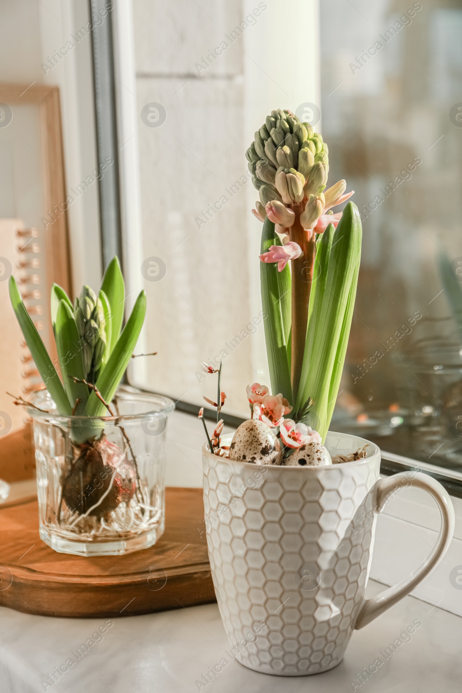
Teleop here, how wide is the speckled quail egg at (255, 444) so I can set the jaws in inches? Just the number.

0.9

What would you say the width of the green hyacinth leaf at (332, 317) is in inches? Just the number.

0.8

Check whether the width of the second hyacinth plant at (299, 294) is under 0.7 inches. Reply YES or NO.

NO

